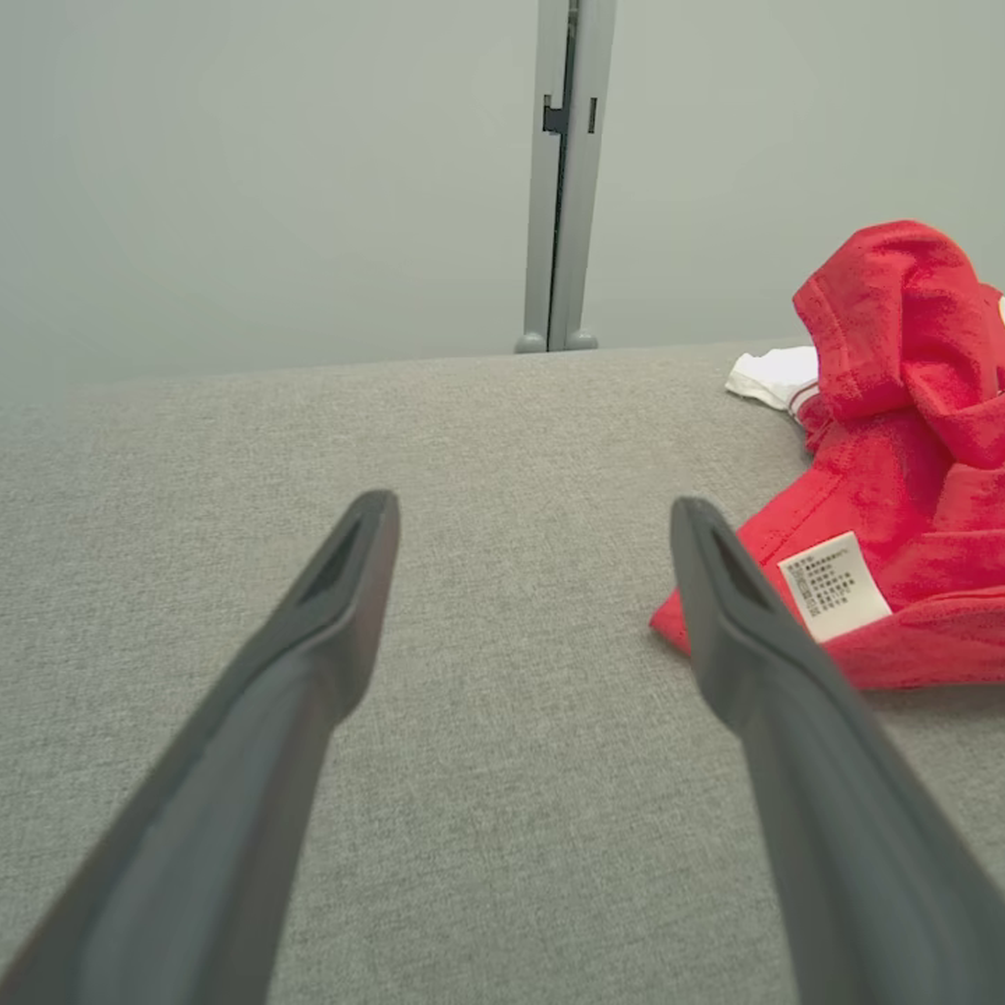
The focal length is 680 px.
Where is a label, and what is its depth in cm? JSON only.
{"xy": [825, 574], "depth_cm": 22.0}
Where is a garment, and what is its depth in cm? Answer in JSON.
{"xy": [987, 535], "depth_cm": 22.5}
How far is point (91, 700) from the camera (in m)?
0.21
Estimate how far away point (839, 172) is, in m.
0.82
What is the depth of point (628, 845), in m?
0.19
